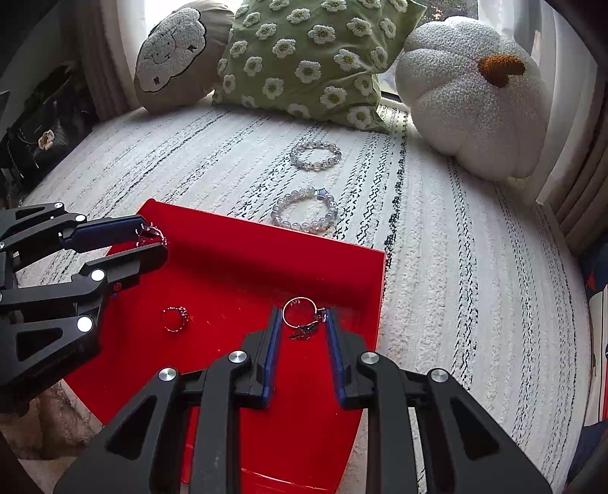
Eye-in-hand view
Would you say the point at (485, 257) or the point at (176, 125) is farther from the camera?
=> That's the point at (176, 125).
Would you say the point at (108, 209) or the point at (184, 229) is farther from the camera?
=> That's the point at (108, 209).
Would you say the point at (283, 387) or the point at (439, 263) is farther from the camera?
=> That's the point at (439, 263).
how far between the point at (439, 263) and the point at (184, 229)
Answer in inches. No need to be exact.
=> Best guess: 10 in.
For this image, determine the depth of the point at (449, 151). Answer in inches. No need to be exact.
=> Somewhere near 13 in.
